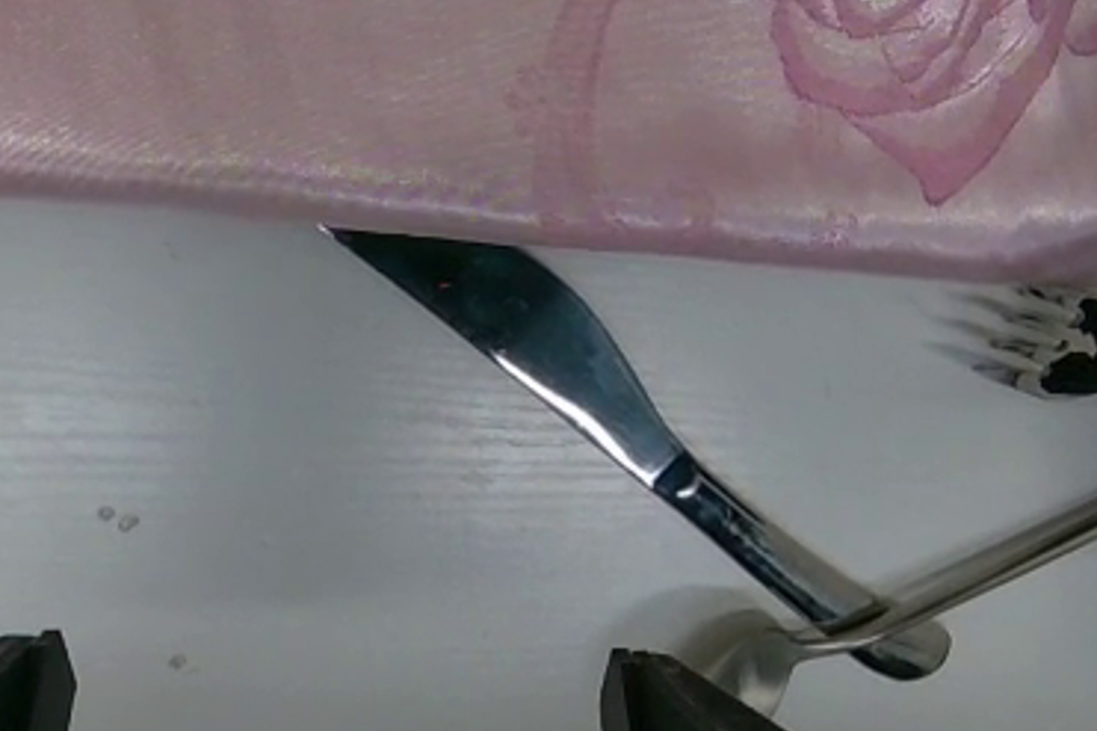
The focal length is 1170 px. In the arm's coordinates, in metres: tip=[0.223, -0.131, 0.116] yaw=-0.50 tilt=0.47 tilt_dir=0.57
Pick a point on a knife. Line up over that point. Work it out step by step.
Knife: at (498, 294)
Spot straight below the gripper: (227, 387)
Gap right in the image ~ 0.057 m
Gap up in the image ~ 0.017 m
Image right, in the arm's axes = (cos(yaw), sin(yaw)) = (cos(-0.50), sin(-0.50)) = (0.878, -0.479)
Image up, in the arm's axes = (-sin(yaw), cos(yaw)) = (0.479, 0.878)
Move = gap right * image right + gap up * image up = 0.057 * (0.878, -0.479) + 0.017 * (0.479, 0.878) = (0.058, -0.012) m
Goal = tip + move = (0.223, -0.131) + (0.058, -0.012) = (0.281, -0.143) m
Distance to move = sqrt(0.058**2 + (-0.012)**2) = 0.059 m
Lined up already (within 0.02 m)? 0.059 >= 0.02, so no
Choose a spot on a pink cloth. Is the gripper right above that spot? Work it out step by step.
Pink cloth: at (734, 39)
Spot straight below the gripper: (227, 387)
Gap right in the image ~ 0.100 m
Gap up in the image ~ 0.067 m
Image right, in the arm's axes = (cos(yaw), sin(yaw)) = (cos(-0.50), sin(-0.50)) = (0.878, -0.479)
Image up, in the arm's axes = (-sin(yaw), cos(yaw)) = (0.479, 0.878)
Move = gap right * image right + gap up * image up = 0.100 * (0.878, -0.479) + 0.067 * (0.479, 0.878) = (0.120, 0.011) m
Goal = tip + move = (0.223, -0.131) + (0.120, 0.011) = (0.343, -0.120) m
Distance to move = sqrt(0.120**2 + 0.011**2) = 0.121 m
Lined up (within 0.02 m)? 0.121 >= 0.02, so no
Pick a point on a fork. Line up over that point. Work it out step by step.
Fork: at (1062, 344)
Spot straight below the gripper: (227, 387)
Gap right in the image ~ 0.203 m
Gap up in the image ~ -0.002 m
Image right, in the arm's axes = (cos(yaw), sin(yaw)) = (cos(-0.50), sin(-0.50)) = (0.878, -0.479)
Image up, in the arm's axes = (-sin(yaw), cos(yaw)) = (0.479, 0.878)
Move = gap right * image right + gap up * image up = 0.203 * (0.878, -0.479) + (-0.002) * (0.479, 0.878) = (0.177, -0.099) m
Goal = tip + move = (0.223, -0.131) + (0.177, -0.099) = (0.400, -0.230) m
Distance to move = sqrt(0.177**2 + (-0.099)**2) = 0.203 m
Lined up already (within 0.02 m)? 0.203 >= 0.02, so no
